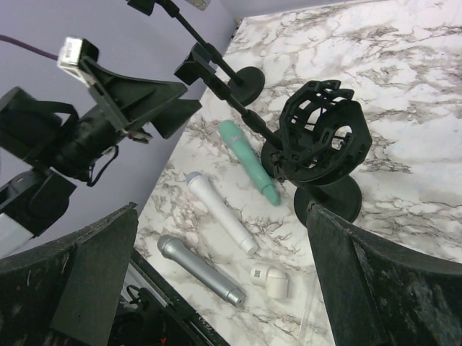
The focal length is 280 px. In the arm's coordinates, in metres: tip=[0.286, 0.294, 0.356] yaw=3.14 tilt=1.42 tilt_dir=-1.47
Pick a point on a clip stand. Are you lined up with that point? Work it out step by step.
Clip stand: at (318, 156)
Where the gripper would land if lowered vertically: (368, 284)
Offset right in the picture ≈ 0.026 m (measured in the arm's xy plane; from this camera angle, the point appears left of the landing spot)
Offset up in the picture ≈ 0.083 m
Picture right, in the arm's axes = (cos(yaw), sin(yaw)) = (cos(3.14), sin(3.14)) = (-1.000, 0.002)
Picture up, in the arm's axes = (-sin(yaw), cos(yaw)) = (-0.002, -1.000)
Move = offset right · picture right + offset up · picture up = 0.026 · (-1.000, 0.002) + 0.083 · (-0.002, -1.000) = (-0.026, -0.083) m
Target = tip + move = (0.286, 0.294) + (-0.026, -0.083) = (0.260, 0.211) m
Distance to move = √((-0.026)² + (-0.083)²) = 0.087 m
Lined up (within 0.02 m)? 0.087 ≥ 0.02, so no
